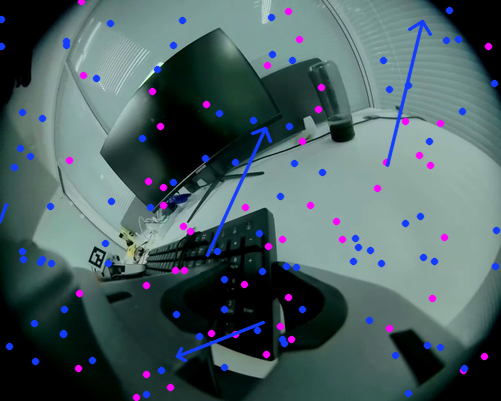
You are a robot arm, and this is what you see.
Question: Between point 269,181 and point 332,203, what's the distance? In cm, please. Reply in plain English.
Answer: A string stretched from point 269,181 to point 332,203 would measure 17.0 cm.

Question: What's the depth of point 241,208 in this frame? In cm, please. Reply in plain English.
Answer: The camera is separated from point 241,208 by 29.6 cm.

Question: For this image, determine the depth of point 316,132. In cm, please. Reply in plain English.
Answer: Seen from the camera, point 316,132 lies at a depth of 35.4 cm.

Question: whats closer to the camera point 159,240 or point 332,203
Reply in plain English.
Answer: Measured from the camera, the closer of point 159,240 and point 332,203 is point 332,203.

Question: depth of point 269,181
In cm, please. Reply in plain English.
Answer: Judging by eye, point 269,181 is 30.9 cm from the camera.

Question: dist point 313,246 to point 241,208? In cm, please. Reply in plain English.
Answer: The real-world distance between point 313,246 and point 241,208 is approximately 19.1 cm.

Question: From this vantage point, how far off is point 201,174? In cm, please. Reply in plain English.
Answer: Measured from the camera, point 201,174 is 52.7 cm away.

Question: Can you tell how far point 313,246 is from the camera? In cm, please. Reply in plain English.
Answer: The z-distance from the camera to point 313,246 is 15.0 cm.

